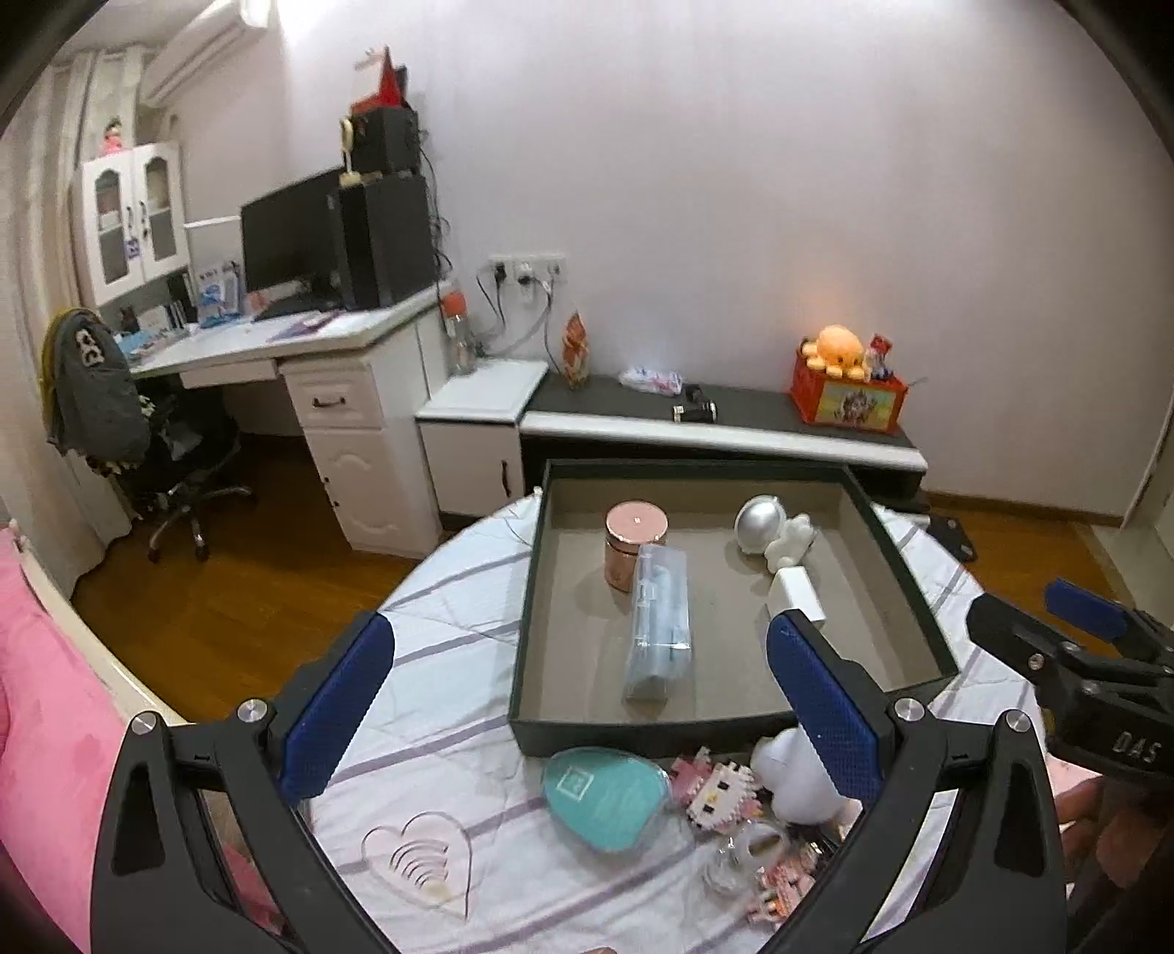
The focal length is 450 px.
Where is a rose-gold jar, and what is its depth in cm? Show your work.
Pixel: (633, 521)
Endpoints: (604, 574), (650, 503)
Size in pixels = √((650 - 604)² + (574 - 503)²) = 85 px
Actual size ≈ 6.3 cm
Depth = focal length × actual size / size in pixels = 450 × 6.3 / 85 = 33.4 cm
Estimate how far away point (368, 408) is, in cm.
102.4
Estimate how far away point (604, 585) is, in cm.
34.3
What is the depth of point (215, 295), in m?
1.402
